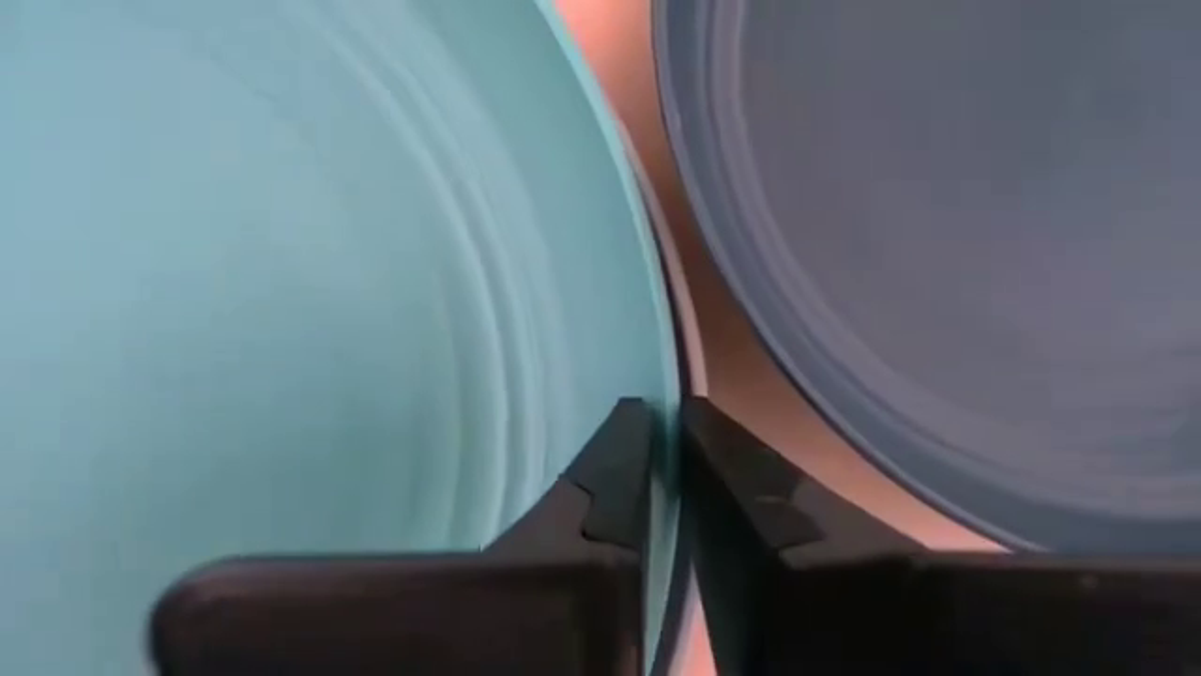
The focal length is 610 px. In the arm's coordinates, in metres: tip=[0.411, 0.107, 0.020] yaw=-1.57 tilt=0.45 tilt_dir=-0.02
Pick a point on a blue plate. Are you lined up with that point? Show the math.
Blue plate: at (941, 149)
Where the gripper would land: (653, 438)
Gap right in the image ~ 0.066 m
Gap up in the image ~ 0.063 m
Image right, in the arm's axes = (cos(yaw), sin(yaw)) = (cos(-1.57), sin(-1.57)) = (0.001, -1.000)
Image up, in the arm's axes = (-sin(yaw), cos(yaw)) = (1.000, 0.001)
Move = gap right * image right + gap up * image up = 0.066 * (0.001, -1.000) + 0.063 * (1.000, 0.001) = (0.063, -0.066) m
New position = tip + move = (0.411, 0.107) + (0.063, -0.066) = (0.474, 0.041) m
Length of the move = sqrt(0.063**2 + (-0.066)**2) = 0.091 m
Lined up (within 0.02 m)? 0.091 >= 0.02, so no
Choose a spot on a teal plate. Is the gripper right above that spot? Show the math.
Teal plate: at (334, 318)
Where the gripper would land: (653, 438)
Gap right in the image ~ -0.063 m
Gap up in the image ~ 0.024 m
Image right, in the arm's axes = (cos(yaw), sin(yaw)) = (cos(-1.57), sin(-1.57)) = (0.001, -1.000)
Image up, in the arm's axes = (-sin(yaw), cos(yaw)) = (1.000, 0.001)
Move = gap right * image right + gap up * image up = -0.063 * (0.001, -1.000) + 0.024 * (1.000, 0.001) = (0.024, 0.063) m
New position = tip + move = (0.411, 0.107) + (0.024, 0.063) = (0.435, 0.170) m
Length of the move = sqrt(0.024**2 + 0.063**2) = 0.067 m
Lined up (within 0.02 m)? 0.067 >= 0.02, so no
